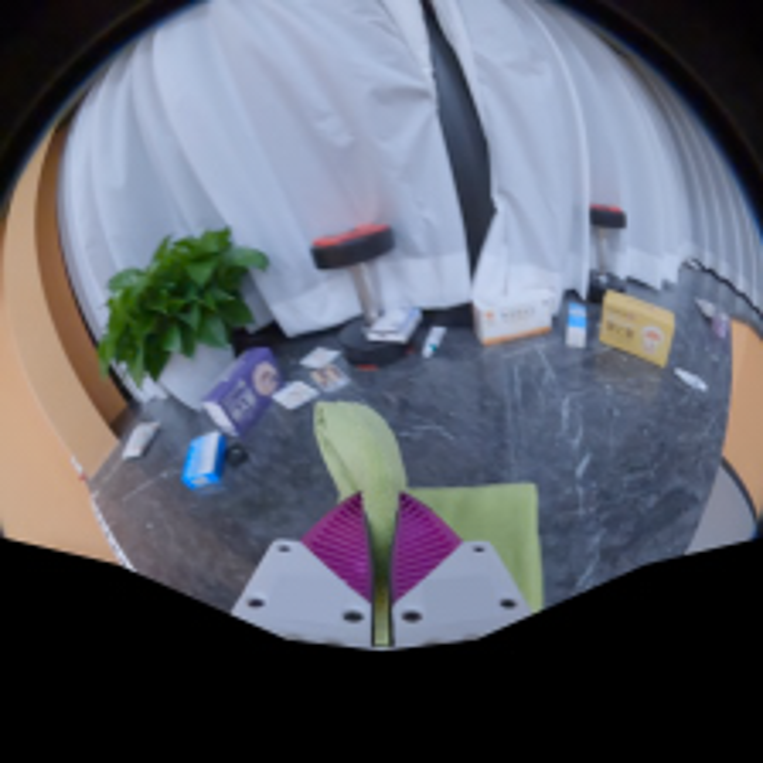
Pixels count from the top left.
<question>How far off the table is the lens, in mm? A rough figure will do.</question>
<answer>324 mm</answer>
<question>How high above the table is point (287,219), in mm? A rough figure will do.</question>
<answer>324 mm</answer>
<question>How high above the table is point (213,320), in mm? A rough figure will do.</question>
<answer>198 mm</answer>
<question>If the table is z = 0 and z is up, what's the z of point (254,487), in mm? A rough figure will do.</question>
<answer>0 mm</answer>
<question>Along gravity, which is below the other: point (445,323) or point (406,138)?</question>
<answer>Point (445,323)</answer>
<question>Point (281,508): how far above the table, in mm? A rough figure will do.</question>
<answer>0 mm</answer>
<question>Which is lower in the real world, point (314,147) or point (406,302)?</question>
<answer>Point (406,302)</answer>
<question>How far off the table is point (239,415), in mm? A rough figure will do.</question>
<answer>34 mm</answer>
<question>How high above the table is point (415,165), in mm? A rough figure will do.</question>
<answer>366 mm</answer>
